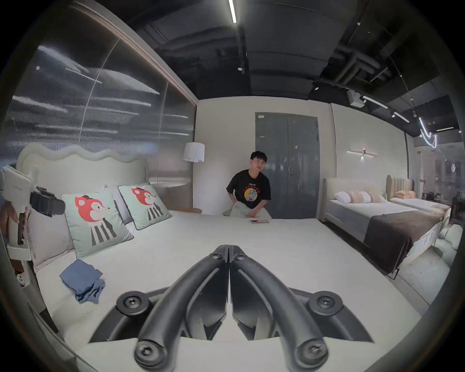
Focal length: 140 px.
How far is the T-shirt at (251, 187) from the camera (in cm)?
174.5
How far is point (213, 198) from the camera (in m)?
2.927
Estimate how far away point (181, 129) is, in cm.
240.7
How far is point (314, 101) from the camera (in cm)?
247.3
